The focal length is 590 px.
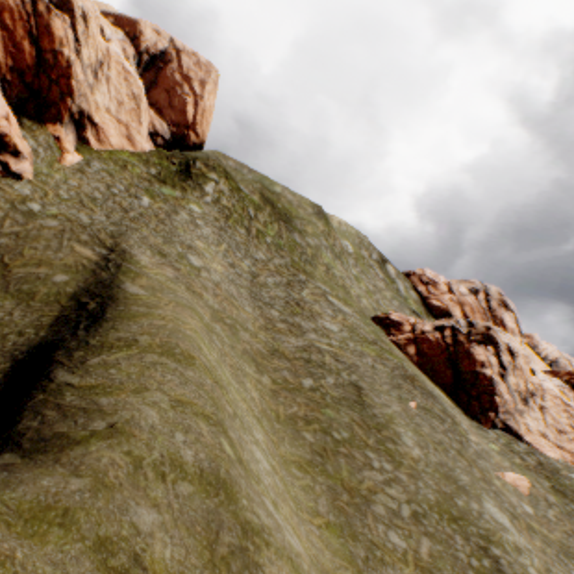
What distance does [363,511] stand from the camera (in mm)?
23392

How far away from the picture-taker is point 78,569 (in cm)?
1040

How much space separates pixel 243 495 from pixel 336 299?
31822 millimetres

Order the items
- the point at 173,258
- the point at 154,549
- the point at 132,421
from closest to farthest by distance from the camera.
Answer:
the point at 154,549 → the point at 132,421 → the point at 173,258

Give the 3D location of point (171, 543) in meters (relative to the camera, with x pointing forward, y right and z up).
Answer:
(12.41, -2.57, -5.78)

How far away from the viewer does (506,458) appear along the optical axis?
36842 mm

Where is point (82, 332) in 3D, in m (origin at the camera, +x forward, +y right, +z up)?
(21.17, -7.62, -1.69)

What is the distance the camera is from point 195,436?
1630 cm

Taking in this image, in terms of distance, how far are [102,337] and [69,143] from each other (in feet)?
91.7

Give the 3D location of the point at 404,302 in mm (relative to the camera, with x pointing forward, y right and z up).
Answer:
(62253, 11248, -2041)

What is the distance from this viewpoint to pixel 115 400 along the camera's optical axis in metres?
16.4

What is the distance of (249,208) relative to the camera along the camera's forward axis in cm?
5135

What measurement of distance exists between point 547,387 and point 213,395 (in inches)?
1343

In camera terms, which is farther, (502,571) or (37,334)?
(502,571)

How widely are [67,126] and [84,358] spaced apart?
103ft

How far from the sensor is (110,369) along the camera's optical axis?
18555 millimetres

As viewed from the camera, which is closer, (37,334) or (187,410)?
(187,410)

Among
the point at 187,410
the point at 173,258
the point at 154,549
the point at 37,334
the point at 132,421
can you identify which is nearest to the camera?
the point at 154,549

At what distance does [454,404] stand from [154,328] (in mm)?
25878

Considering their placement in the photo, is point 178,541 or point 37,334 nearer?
point 178,541

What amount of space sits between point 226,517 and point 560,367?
77766 mm

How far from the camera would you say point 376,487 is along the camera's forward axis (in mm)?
25382

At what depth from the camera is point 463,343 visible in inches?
1751
